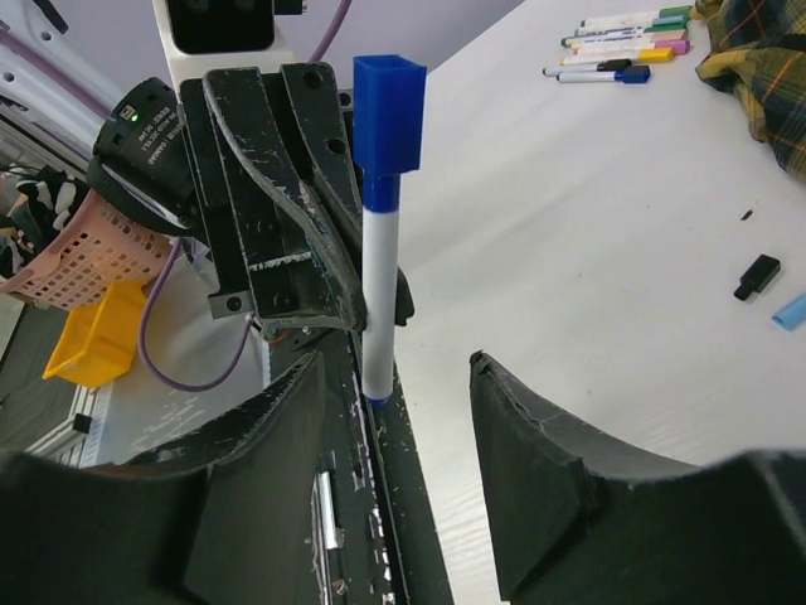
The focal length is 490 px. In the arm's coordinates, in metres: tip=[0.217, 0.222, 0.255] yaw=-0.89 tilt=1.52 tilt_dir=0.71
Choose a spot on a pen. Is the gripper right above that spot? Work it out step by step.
Pen: pixel (391, 82)
Where the gripper would land: (396, 359)
Gap right in the picture ≈ 0.042 m
Gap up in the picture ≈ 0.015 m
Picture right, in the arm's axes = (cos(yaw), sin(yaw)) = (cos(-0.89), sin(-0.89)) = (0.629, -0.777)
Picture up, in the arm's axes = (-sin(yaw), cos(yaw)) = (0.777, 0.629)
Move = gap right · picture right + gap up · picture up = 0.042 · (0.629, -0.777) + 0.015 · (0.777, 0.629) = (0.038, -0.023) m
New position = tip + move = (0.217, 0.222) + (0.038, -0.023) = (0.255, 0.199) m
Length of the move = √(0.038² + (-0.023)²) = 0.044 m
Lined up (within 0.02 m)? 0.044 ≥ 0.02, so no
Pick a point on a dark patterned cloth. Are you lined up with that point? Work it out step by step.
Dark patterned cloth: pixel (757, 59)
Where the gripper would land: (396, 359)
Gap right in the picture ≈ 0.193 m
Gap up in the picture ≈ 0.278 m
Picture right, in the arm's axes = (cos(yaw), sin(yaw)) = (cos(-0.89), sin(-0.89)) = (0.629, -0.777)
Picture up, in the arm's axes = (-sin(yaw), cos(yaw)) = (0.777, 0.629)
Move = gap right · picture right + gap up · picture up = 0.193 · (0.629, -0.777) + 0.278 · (0.777, 0.629) = (0.337, 0.025) m
New position = tip + move = (0.217, 0.222) + (0.337, 0.025) = (0.554, 0.247) m
Length of the move = √(0.337² + 0.025²) = 0.338 m
Lined up (within 0.02 m)? 0.338 ≥ 0.02, so no
